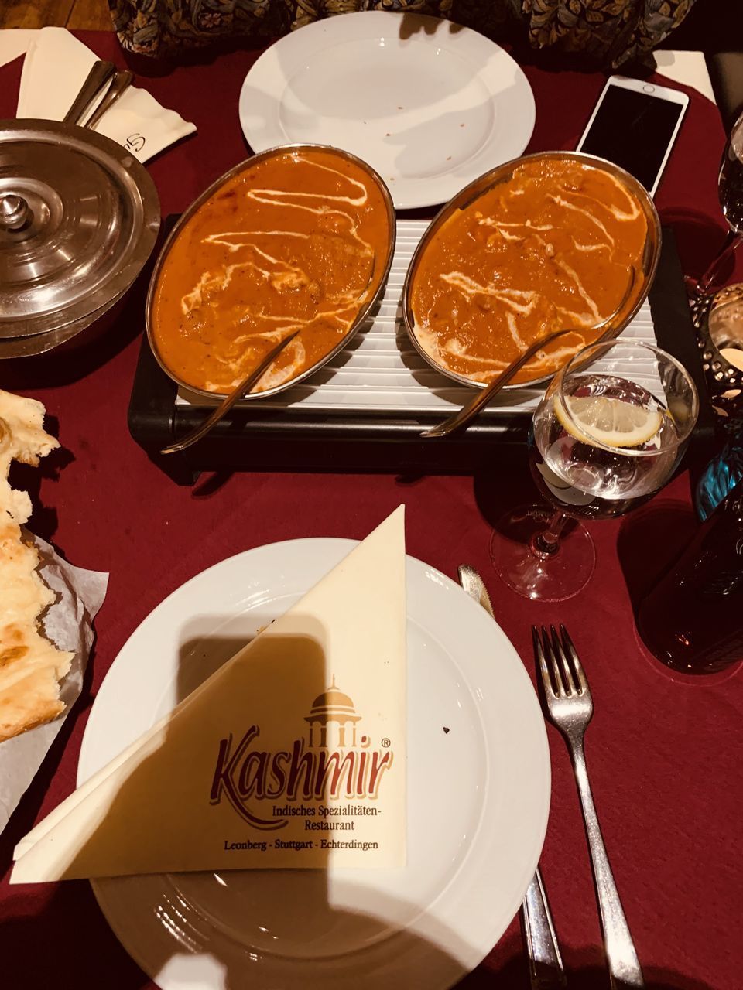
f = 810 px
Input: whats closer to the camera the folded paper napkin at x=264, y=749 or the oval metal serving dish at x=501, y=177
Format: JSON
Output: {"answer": "folded paper napkin"}
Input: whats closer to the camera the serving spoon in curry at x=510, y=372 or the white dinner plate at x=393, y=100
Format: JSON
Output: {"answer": "serving spoon in curry"}
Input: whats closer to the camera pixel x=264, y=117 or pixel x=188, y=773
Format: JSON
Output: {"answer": "pixel x=188, y=773"}
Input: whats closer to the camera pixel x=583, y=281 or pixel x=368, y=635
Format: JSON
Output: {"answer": "pixel x=368, y=635"}
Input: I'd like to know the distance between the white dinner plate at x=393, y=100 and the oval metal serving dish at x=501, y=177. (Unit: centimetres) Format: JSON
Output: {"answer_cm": 17.4}
